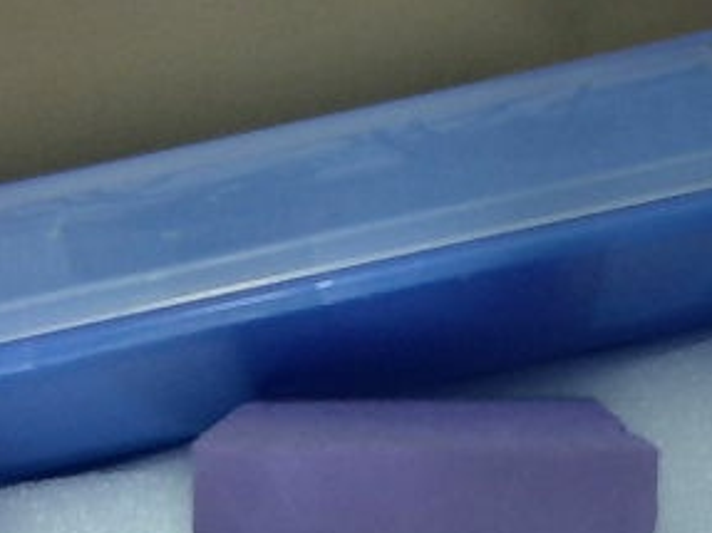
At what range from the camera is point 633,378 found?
0.679 feet

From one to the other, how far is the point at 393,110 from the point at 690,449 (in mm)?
82

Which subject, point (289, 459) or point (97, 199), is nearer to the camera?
point (289, 459)

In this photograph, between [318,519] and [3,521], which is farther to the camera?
[3,521]

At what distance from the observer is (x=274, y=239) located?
17.9cm

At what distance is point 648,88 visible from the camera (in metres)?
0.184

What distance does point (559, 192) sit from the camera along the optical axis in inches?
6.80

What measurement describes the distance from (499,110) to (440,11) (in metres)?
0.064

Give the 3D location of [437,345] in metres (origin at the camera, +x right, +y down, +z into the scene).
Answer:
(0.014, 0.014, 0.196)

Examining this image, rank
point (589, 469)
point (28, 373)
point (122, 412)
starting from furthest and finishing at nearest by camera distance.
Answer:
point (122, 412)
point (28, 373)
point (589, 469)

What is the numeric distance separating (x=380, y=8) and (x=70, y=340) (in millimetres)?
109

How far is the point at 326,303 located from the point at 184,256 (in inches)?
0.95

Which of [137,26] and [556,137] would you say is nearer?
[556,137]

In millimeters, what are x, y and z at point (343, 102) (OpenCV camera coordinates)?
(-2, -35, 247)

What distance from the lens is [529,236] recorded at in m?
0.170

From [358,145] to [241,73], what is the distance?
0.066 metres

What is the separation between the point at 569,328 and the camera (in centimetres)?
19.8

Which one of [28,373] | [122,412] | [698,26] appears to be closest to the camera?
[28,373]

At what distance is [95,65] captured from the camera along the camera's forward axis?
251 mm

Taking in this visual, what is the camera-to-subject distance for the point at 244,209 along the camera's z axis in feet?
0.609

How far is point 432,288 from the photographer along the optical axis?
0.574 ft

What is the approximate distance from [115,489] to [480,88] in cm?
9.7

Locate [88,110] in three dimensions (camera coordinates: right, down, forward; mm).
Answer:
(-57, -33, 251)
